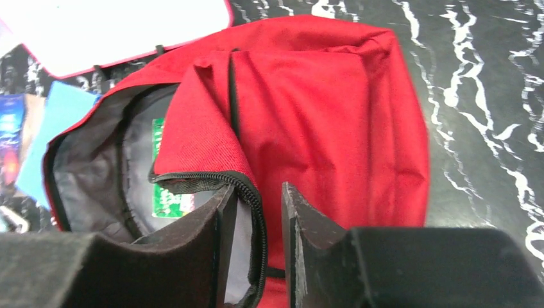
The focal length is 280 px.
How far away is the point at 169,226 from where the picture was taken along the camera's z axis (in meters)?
0.087

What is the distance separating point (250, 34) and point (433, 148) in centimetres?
24.8

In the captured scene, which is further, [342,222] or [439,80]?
[439,80]

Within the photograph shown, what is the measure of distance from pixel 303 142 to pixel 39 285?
10.83 inches

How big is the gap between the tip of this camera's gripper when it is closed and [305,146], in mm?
156

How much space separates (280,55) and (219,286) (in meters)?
0.255

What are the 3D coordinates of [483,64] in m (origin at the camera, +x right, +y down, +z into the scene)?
(0.229, -0.100, 0.298)

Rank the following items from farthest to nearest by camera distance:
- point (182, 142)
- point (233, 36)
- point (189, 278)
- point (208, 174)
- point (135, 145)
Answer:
point (135, 145) → point (233, 36) → point (182, 142) → point (208, 174) → point (189, 278)

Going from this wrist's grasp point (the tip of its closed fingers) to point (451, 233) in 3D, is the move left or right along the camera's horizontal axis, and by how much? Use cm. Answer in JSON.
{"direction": "right", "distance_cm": 3.0}

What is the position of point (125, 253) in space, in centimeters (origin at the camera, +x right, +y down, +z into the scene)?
(-2.2, 1.4, 4.1)

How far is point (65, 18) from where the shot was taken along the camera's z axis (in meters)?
0.436

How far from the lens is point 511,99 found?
28.7 cm

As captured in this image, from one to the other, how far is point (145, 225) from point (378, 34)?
411 mm

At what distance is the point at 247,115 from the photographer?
11.11 inches

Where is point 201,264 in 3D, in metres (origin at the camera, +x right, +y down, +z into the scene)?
(-0.020, 0.031, 0.080)

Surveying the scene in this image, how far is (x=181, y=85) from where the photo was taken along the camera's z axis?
264mm

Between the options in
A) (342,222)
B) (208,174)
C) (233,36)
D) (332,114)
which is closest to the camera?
(208,174)

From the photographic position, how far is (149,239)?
0.248ft

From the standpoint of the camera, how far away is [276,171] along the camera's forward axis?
0.287 metres

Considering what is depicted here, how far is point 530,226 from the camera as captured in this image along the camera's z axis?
275 millimetres

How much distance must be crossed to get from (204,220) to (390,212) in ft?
0.729

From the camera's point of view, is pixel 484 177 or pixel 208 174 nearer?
pixel 208 174

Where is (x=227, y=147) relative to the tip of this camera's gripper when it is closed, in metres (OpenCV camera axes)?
(-0.024, -0.024, 0.048)

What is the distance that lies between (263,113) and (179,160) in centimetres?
11.2

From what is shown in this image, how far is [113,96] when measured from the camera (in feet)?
1.122

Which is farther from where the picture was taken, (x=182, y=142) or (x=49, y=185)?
(x=49, y=185)

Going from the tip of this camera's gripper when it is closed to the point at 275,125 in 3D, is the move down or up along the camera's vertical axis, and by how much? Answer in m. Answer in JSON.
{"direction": "up", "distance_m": 0.050}
